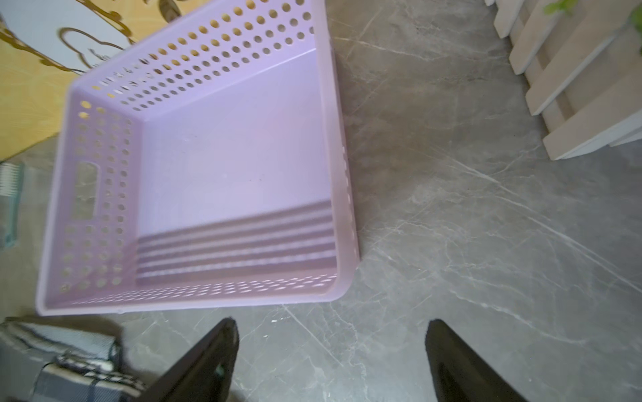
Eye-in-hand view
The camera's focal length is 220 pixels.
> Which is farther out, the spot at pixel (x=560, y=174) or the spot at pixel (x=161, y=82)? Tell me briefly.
The spot at pixel (x=161, y=82), I'd say.
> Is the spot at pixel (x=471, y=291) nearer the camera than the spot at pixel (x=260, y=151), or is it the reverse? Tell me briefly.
The spot at pixel (x=471, y=291).
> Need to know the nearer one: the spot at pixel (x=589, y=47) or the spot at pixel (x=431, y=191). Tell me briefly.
Should be the spot at pixel (x=589, y=47).
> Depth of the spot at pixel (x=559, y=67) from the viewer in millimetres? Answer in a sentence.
I'd estimate 147 mm.
